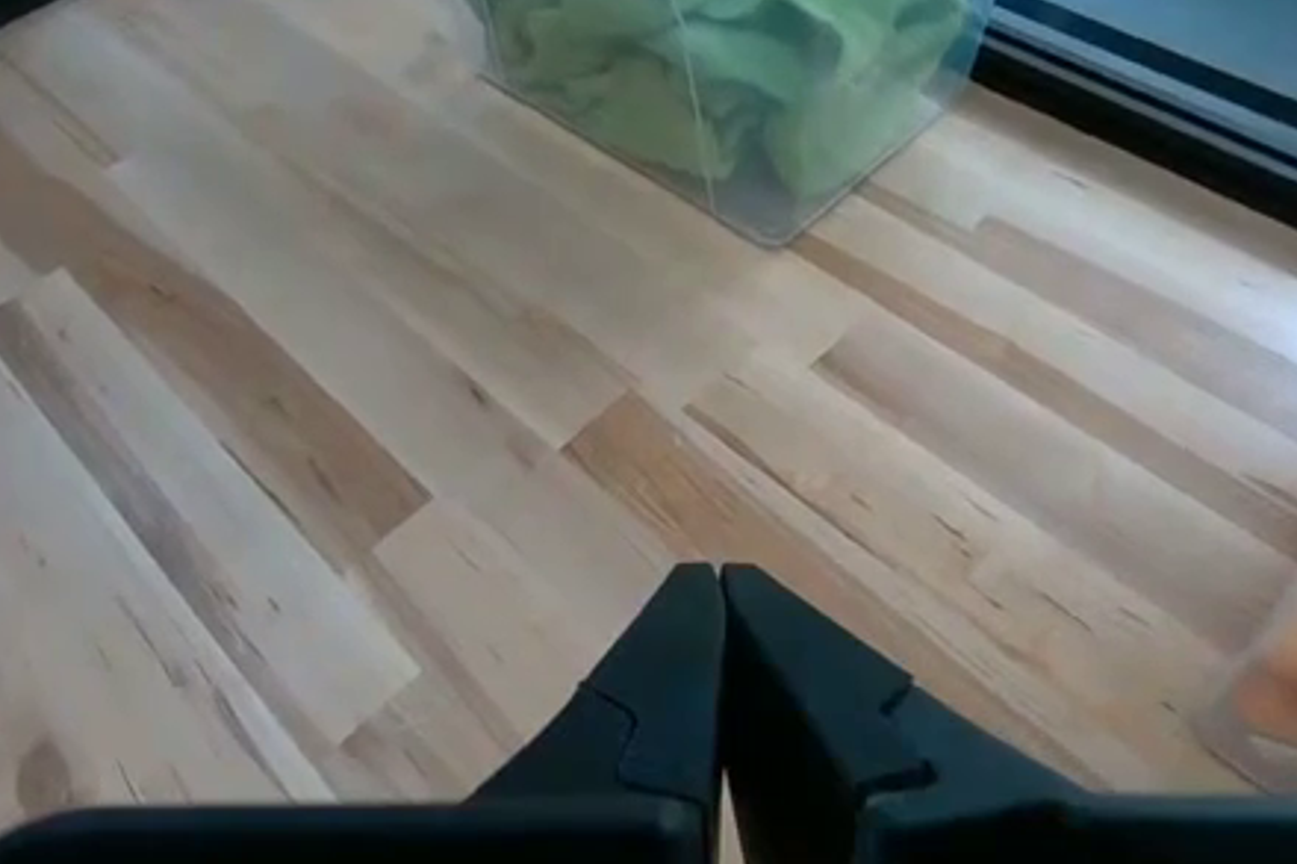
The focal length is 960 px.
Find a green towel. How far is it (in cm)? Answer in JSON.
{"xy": [708, 54], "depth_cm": 34.5}
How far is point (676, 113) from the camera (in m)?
0.384
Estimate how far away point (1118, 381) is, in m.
0.353
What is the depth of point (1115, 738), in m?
0.284
